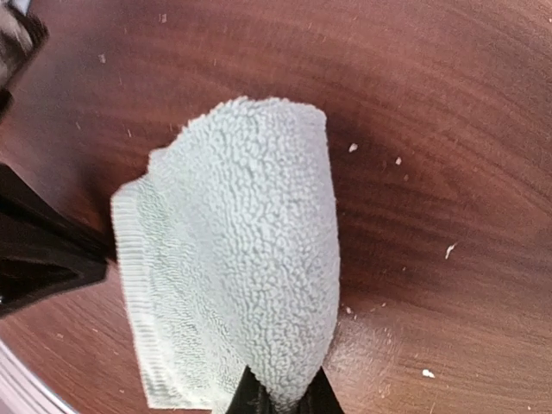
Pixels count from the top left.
The spot at pixel (143, 247) lies at roughly 13.2 centimetres from the camera.
The spot at pixel (279, 151) lies at roughly 7.6 centimetres from the camera.
The spot at pixel (91, 396) lies at roughly 16.6 centimetres from the camera.
The spot at pixel (190, 58) lies at roughly 13.6 centimetres from the camera.
The spot at pixel (313, 255) lies at roughly 7.2 centimetres from the camera.
The spot at pixel (254, 110) lies at roughly 7.9 centimetres from the camera.
The spot at pixel (388, 103) is at a depth of 12.2 centimetres.
A straight line from the spot at pixel (190, 58) to the spot at pixel (388, 103) would be 10.3 centimetres long.
